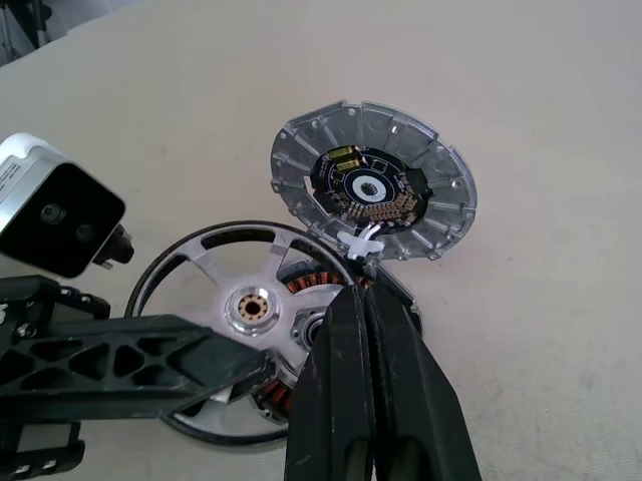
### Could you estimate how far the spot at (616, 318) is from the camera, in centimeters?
20.0

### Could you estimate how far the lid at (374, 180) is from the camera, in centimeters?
15.9

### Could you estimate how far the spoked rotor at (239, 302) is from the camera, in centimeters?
13.6

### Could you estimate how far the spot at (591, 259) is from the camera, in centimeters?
22.7

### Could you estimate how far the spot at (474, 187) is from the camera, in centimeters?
14.5

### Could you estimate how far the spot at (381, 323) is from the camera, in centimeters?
7.8

